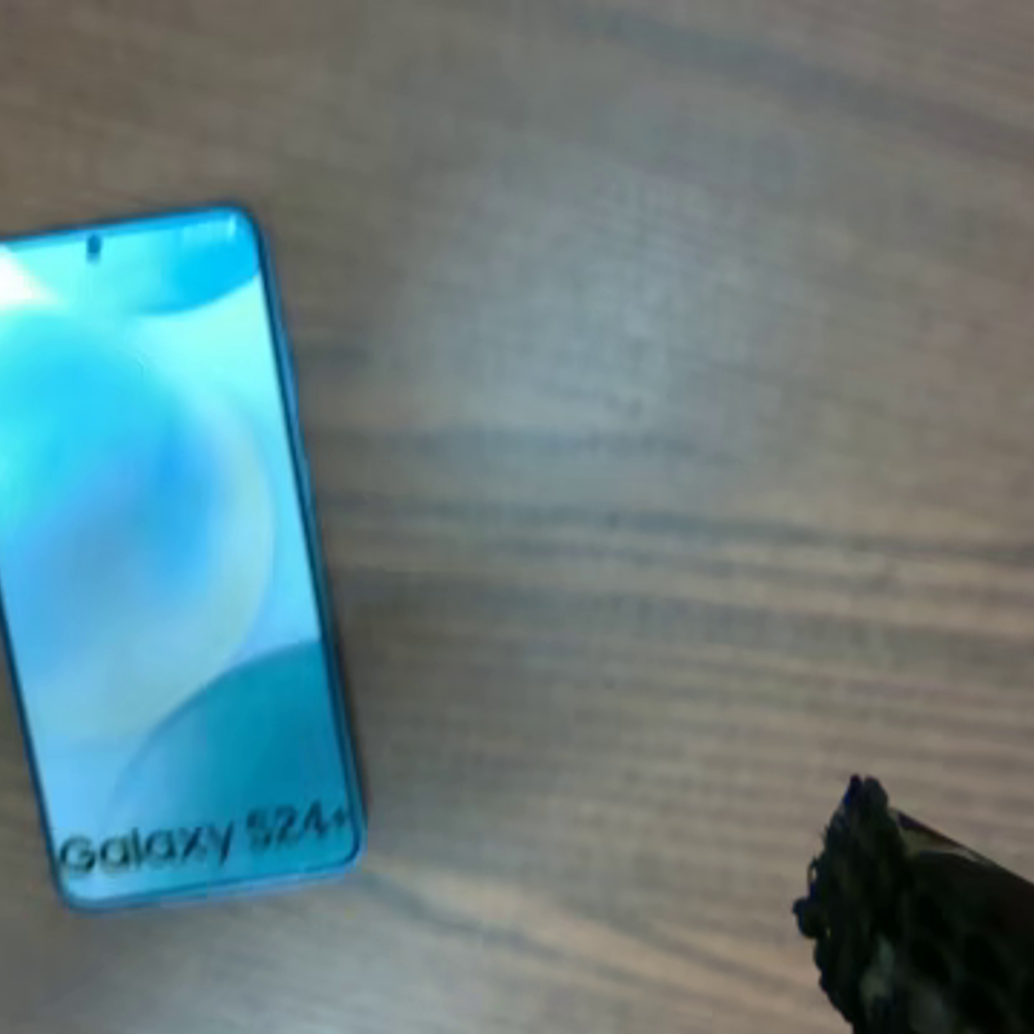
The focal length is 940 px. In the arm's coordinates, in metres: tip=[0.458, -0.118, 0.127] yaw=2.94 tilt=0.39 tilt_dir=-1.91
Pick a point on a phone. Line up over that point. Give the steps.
Phone: at (113, 320)
Going straight down, the gripper lands at: (357, 619)
Gap right in the image ~ -0.056 m
Gap up in the image ~ 0.069 m
Image right, in the arm's axes = (cos(yaw), sin(yaw)) = (cos(2.94), sin(2.94)) = (-0.980, 0.200)
Image up, in the arm's axes = (-sin(yaw), cos(yaw)) = (-0.200, -0.980)
Move = gap right * image right + gap up * image up = -0.056 * (-0.980, 0.200) + 0.069 * (-0.200, -0.980) = (0.041, -0.079) m
New position = tip + move = (0.458, -0.118) + (0.041, -0.079) = (0.499, -0.197) m
Length of the move = sqrt(0.041**2 + (-0.079)**2) = 0.089 m
Lined up before moving (within 0.02 m)? 0.089 >= 0.02, so no
